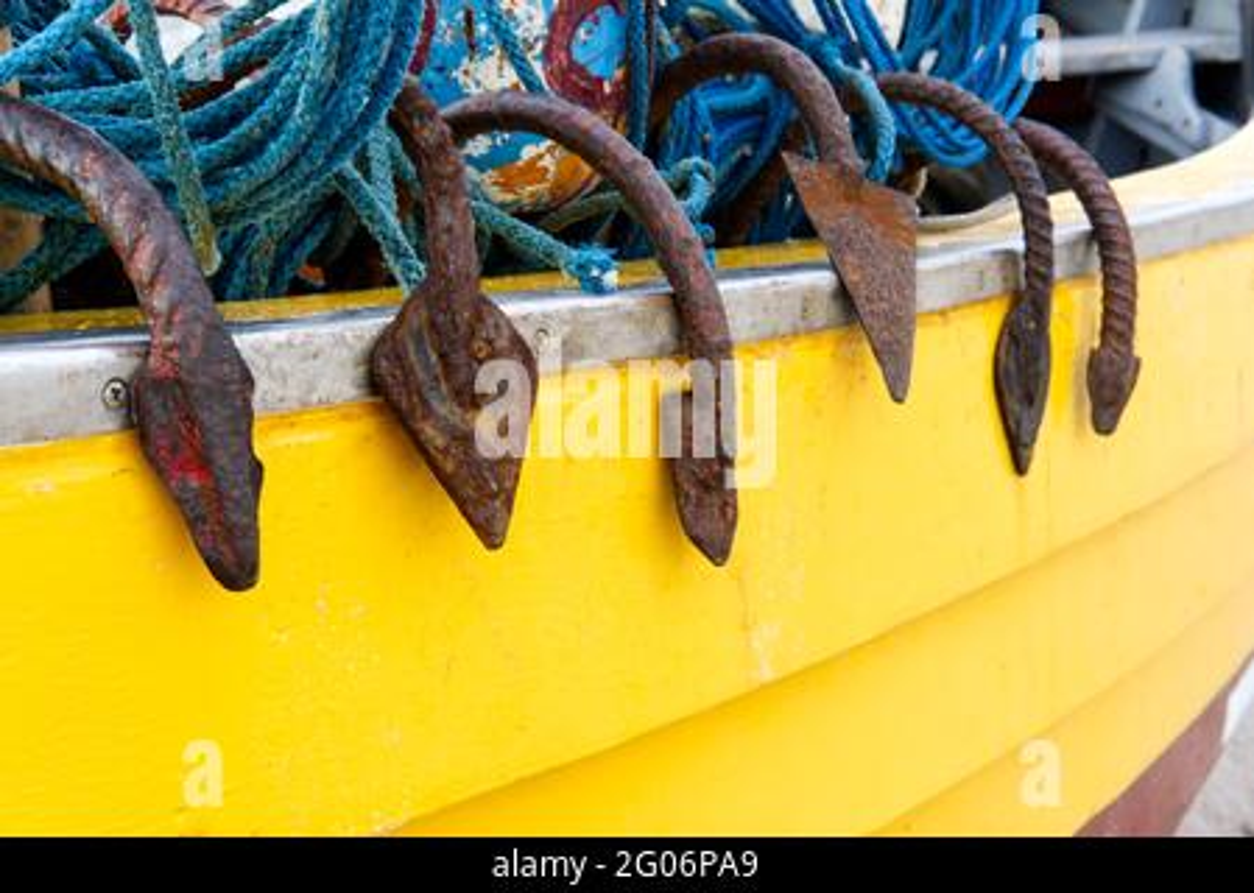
Please determine whether the rusted anchor at (685, 283) is closer to the camera than point (1009, 294).

Yes

Estimate, in the real 3D scene, the distance from the rusted anchor at (685, 283) to point (188, 492). [cm] Roughly is fine.

31

Compute the depth of point (238, 473) in camera coordinates. [cm] Roughly is fine.

113

How much distance separates the camera from point (227, 763)? [cm] Roughly is fine.

120

Work out how far point (188, 492) is from the camera's viewpoint. [cm] Roughly is fine.

113

How far do you reckon point (227, 763) is from point (1009, 294)? [cm] Roughly is fine.

65

